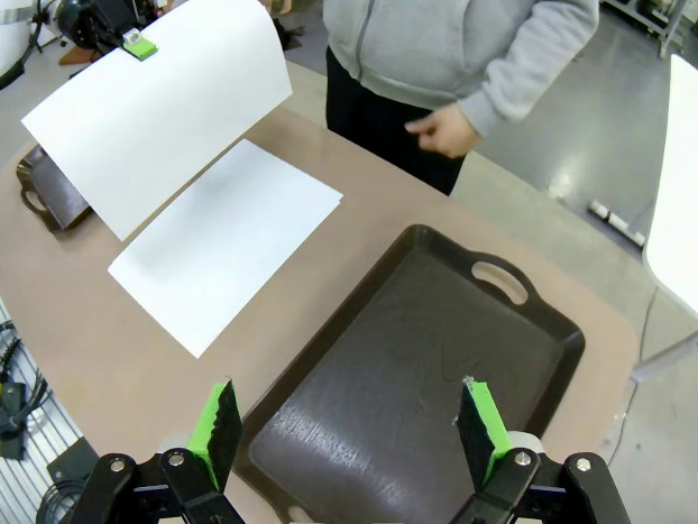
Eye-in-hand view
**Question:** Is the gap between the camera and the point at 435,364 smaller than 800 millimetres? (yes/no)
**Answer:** yes

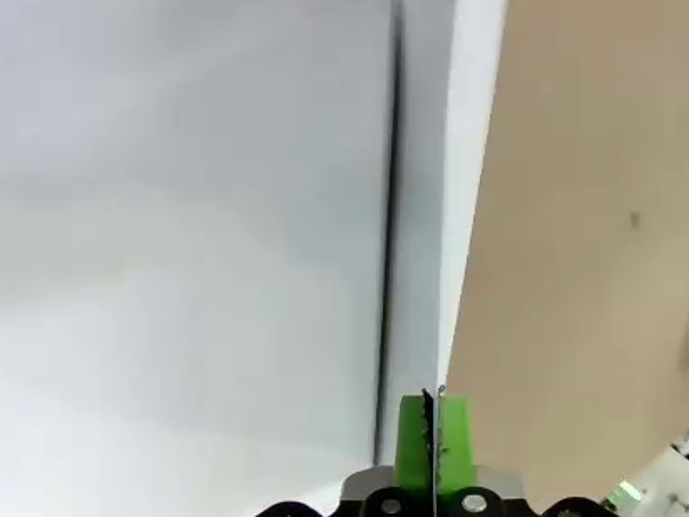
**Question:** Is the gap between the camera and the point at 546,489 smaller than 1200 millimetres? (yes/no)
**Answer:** yes

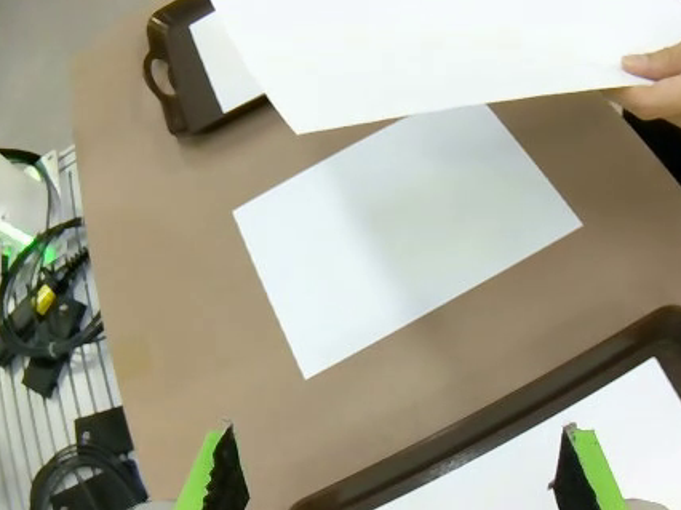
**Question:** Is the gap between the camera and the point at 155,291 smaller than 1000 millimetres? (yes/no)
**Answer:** yes

